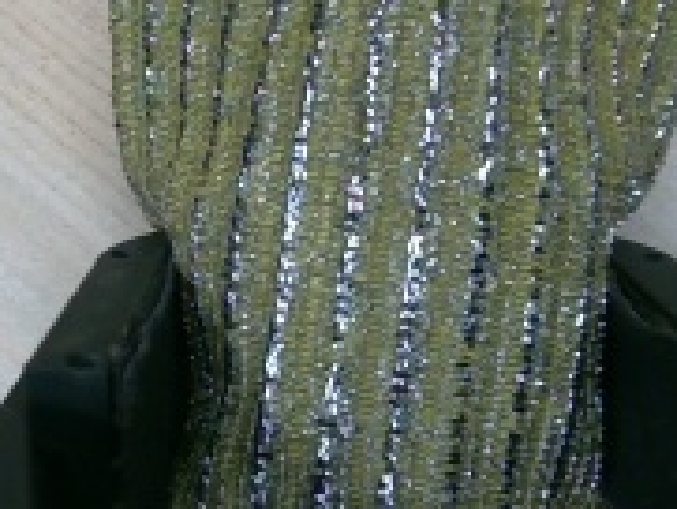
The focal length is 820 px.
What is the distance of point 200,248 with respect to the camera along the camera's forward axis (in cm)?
8.2

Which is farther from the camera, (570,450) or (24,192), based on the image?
(24,192)

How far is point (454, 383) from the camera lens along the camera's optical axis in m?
0.079

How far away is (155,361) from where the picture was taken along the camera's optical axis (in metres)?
0.077

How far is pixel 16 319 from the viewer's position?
0.383 ft

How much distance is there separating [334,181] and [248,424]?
26 mm

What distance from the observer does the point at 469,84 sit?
7.8 cm

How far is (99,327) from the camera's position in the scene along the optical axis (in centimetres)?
7.5

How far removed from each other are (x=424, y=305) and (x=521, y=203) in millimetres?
13

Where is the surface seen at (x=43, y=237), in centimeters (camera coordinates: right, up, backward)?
(-4.3, 0.2, -11.8)

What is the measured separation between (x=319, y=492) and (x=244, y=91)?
41mm

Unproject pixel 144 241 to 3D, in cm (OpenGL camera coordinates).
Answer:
(-2.3, 0.2, -9.6)

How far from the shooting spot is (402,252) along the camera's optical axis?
78mm

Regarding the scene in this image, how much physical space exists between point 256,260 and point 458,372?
0.022 meters

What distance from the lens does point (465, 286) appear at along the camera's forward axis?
0.256 ft

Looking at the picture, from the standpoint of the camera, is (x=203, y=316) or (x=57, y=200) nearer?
(x=203, y=316)

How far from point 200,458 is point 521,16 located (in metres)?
0.055

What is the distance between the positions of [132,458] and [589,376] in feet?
0.150

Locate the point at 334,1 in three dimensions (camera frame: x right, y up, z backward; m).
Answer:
(0.000, 0.025, -0.079)

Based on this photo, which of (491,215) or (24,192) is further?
(24,192)

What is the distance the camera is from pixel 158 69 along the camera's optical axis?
87mm
